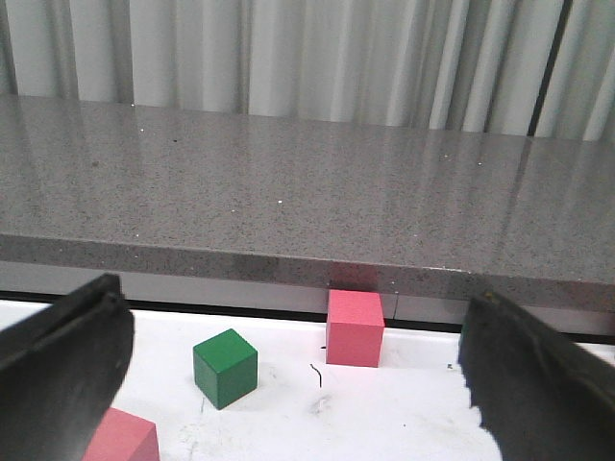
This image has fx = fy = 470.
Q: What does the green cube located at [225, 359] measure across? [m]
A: 0.070 m
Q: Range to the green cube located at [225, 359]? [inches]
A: 18.3 in
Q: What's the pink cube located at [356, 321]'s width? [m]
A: 0.061 m
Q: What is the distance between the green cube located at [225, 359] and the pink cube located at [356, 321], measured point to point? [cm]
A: 14.4 cm
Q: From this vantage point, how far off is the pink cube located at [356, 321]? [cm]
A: 51.2 cm
